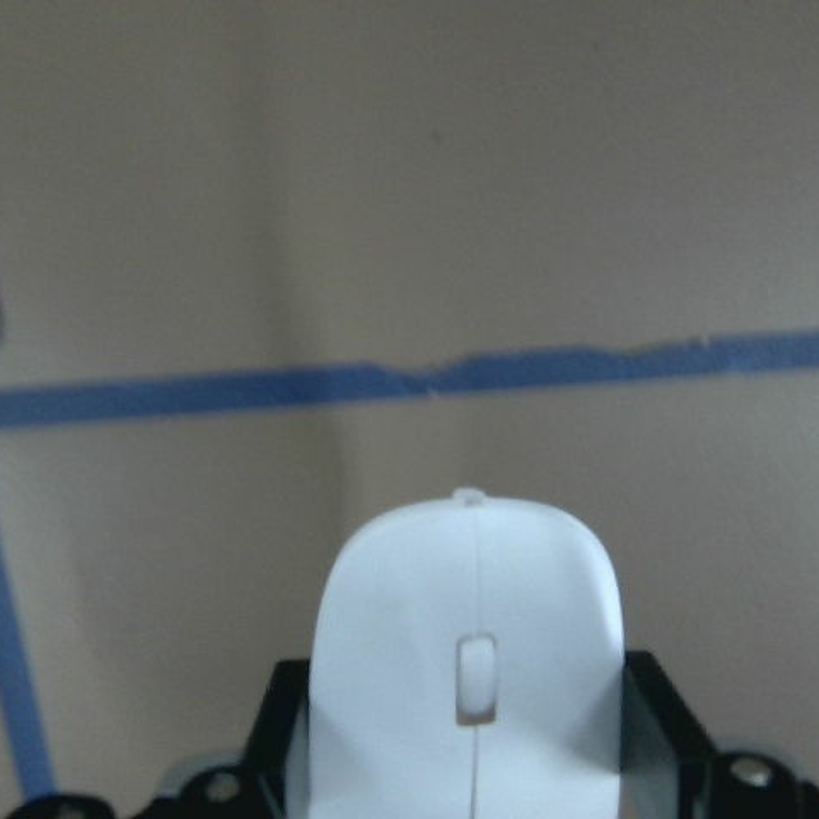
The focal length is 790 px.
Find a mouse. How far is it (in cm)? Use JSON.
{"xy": [464, 674], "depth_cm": 13.2}
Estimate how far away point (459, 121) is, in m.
0.179
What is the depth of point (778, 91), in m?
0.183
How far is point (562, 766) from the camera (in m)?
0.137
